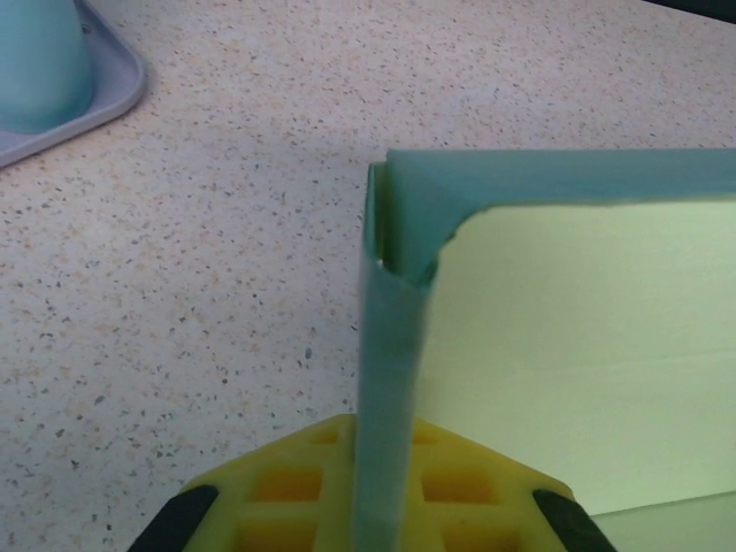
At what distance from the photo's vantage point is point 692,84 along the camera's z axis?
374 millimetres

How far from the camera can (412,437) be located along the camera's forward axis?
77 mm

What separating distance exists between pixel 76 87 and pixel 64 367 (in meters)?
0.158

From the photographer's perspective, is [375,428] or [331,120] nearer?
[375,428]

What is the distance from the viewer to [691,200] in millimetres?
72

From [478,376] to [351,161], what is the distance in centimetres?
21.4

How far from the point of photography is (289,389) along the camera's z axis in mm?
213

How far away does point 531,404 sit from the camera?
96 millimetres

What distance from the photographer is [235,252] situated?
241mm

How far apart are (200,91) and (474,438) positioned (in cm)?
28.0

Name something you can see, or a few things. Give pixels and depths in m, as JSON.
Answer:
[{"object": "paper box", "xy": [575, 345], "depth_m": 0.090}]

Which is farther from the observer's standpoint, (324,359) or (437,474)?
(324,359)

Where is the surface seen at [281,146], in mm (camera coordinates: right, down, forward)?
(-54, -80, 279)

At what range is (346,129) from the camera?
293 mm

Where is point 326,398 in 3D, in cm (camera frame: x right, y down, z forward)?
(-2.0, 5.9, 21.3)

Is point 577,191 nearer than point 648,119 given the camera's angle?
Yes

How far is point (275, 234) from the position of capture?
25.0cm

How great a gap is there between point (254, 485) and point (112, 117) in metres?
0.273
